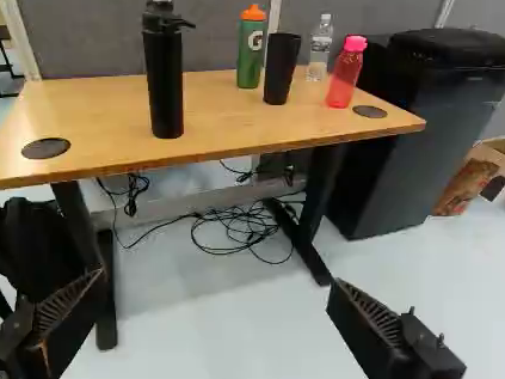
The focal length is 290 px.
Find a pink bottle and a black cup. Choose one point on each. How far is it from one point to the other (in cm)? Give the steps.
Pink bottle: pixel (346, 73), depth ≈ 76.2 cm
Black cup: pixel (282, 71), depth ≈ 76.2 cm
Gap in the image plane ≈ 17.4 cm
Depth gap = 76.2 - 76.2 = 0.0 cm
Distance = √(gap in the image plane² + depth gap²) = √(17.4² + 0.0²) = 17.4 cm
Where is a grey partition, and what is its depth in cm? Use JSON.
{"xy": [134, 2], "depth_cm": 90.8}
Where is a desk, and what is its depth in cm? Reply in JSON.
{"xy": [103, 141], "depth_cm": 63.0}
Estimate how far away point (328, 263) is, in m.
1.314
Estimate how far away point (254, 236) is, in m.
1.390
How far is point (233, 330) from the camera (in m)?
1.027
